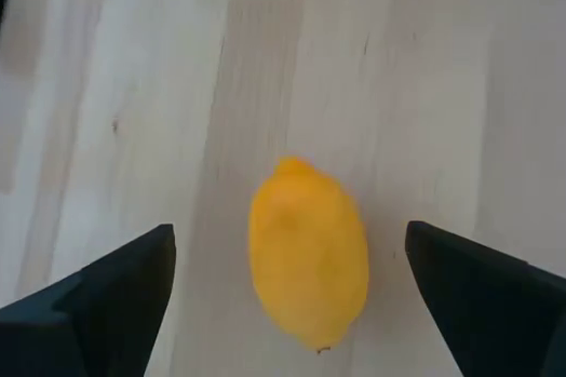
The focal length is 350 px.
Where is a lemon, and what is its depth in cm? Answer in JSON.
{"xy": [308, 253], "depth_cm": 12.9}
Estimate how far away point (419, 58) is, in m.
0.17
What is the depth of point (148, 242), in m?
0.09
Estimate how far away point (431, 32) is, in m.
0.17
